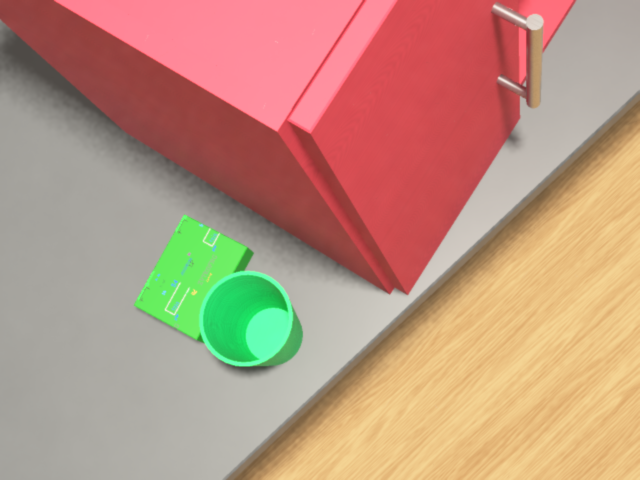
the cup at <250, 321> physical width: 8.2 cm
